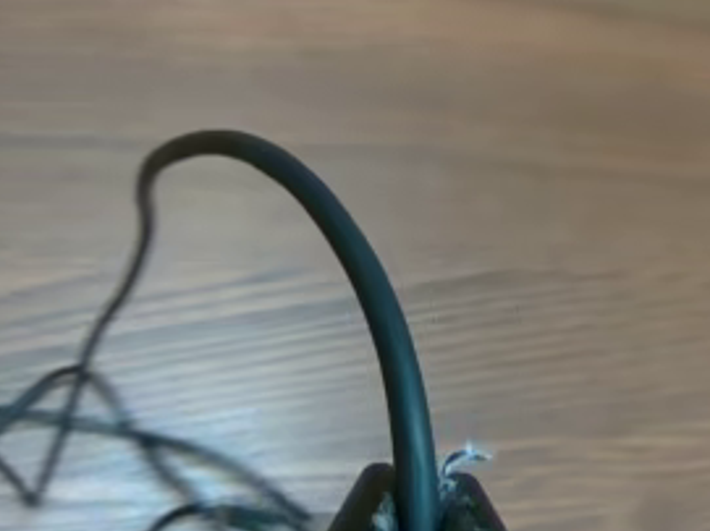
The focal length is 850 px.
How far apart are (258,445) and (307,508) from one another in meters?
0.046

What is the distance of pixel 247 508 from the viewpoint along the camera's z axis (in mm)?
494

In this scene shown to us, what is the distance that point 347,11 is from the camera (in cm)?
65.5

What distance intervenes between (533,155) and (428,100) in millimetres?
93

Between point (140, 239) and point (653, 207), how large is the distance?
39.6 cm

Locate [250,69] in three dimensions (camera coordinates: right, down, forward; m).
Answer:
(-0.074, -0.141, 0.609)

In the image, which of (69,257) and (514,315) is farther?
(514,315)

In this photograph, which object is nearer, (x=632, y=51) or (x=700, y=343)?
(x=700, y=343)

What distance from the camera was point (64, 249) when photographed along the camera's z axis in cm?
52.1

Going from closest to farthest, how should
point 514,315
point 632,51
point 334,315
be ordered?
1. point 334,315
2. point 514,315
3. point 632,51

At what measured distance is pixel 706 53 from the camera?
0.764 meters

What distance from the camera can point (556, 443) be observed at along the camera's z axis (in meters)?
0.564

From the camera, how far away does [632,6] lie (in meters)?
0.740

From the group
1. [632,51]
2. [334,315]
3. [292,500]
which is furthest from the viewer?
[632,51]

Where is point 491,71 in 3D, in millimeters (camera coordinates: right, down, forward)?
(111, -157, 675)

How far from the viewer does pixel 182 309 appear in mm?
528

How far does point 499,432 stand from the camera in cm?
55.5

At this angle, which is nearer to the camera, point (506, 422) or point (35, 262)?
point (35, 262)

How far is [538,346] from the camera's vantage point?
0.589m

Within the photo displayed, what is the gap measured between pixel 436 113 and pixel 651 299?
21.6cm

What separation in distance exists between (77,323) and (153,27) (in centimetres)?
22.0

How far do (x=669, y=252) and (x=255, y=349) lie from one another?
1.111 feet

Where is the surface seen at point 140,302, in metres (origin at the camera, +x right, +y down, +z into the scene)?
(-0.126, 0.021, 0.522)
